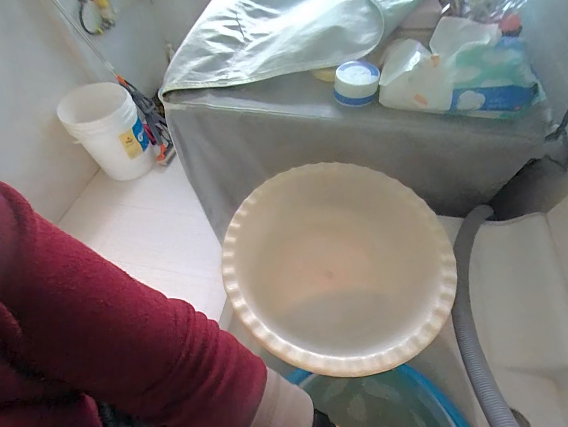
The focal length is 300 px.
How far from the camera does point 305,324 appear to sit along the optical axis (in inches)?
17.34

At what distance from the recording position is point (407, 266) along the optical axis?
0.429m

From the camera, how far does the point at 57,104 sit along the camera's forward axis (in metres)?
1.270

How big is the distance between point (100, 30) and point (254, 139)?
144.7cm

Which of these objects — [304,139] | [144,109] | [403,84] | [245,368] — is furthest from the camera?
[144,109]

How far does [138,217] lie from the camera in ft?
5.057

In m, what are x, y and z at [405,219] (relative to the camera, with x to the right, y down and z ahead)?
(0.179, 0.009, 0.447)

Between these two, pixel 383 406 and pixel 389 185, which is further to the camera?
pixel 389 185

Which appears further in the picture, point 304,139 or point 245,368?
point 304,139

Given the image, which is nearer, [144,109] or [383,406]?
[383,406]

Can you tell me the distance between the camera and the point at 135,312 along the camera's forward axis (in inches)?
9.02

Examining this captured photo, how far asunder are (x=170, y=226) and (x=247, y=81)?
3.965 ft

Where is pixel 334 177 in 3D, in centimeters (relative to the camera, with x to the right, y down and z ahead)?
(8.3, -5.8, 49.6)

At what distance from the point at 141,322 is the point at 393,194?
0.377 meters

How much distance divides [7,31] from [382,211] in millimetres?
1379

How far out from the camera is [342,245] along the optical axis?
50.0cm

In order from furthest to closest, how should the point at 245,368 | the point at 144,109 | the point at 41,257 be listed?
1. the point at 144,109
2. the point at 245,368
3. the point at 41,257

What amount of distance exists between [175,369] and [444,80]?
1.609ft

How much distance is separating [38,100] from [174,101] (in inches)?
43.73

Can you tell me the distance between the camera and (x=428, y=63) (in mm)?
442

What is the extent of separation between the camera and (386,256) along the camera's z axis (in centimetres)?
45.5

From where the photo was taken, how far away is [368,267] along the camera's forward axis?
18.39 inches

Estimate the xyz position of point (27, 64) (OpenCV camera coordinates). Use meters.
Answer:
(-0.957, -0.555, 1.134)
